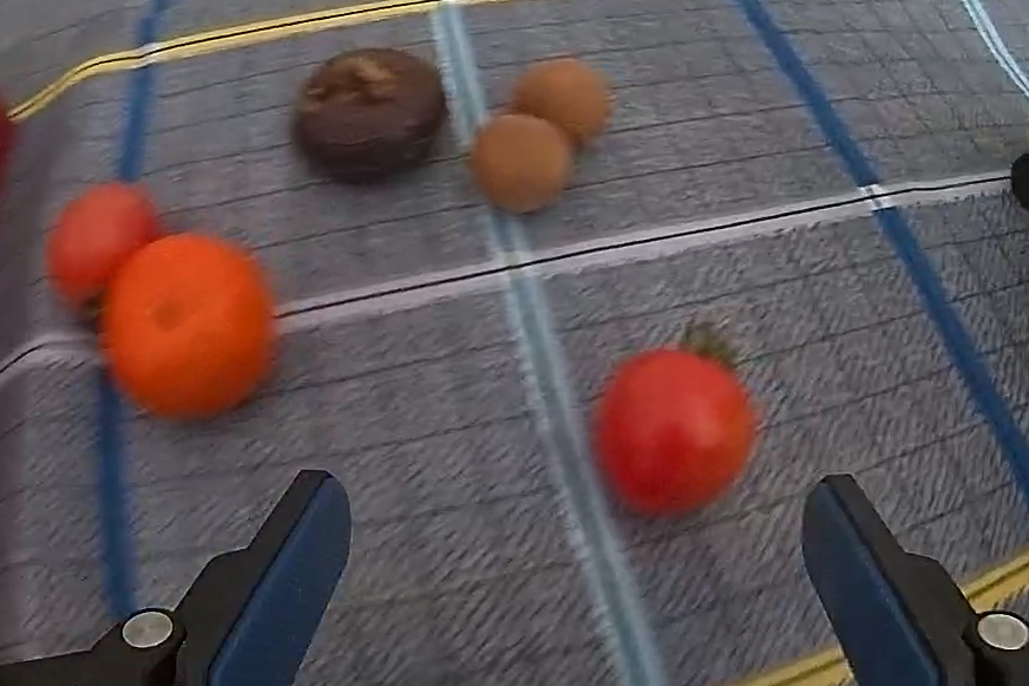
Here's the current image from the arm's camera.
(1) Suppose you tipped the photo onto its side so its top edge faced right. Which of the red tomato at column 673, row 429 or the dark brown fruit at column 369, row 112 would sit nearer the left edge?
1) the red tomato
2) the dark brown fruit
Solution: 1
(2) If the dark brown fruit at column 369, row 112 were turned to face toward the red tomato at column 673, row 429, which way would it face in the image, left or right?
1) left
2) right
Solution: 2
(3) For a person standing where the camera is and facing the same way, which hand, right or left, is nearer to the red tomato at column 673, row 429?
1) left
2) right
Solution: 2
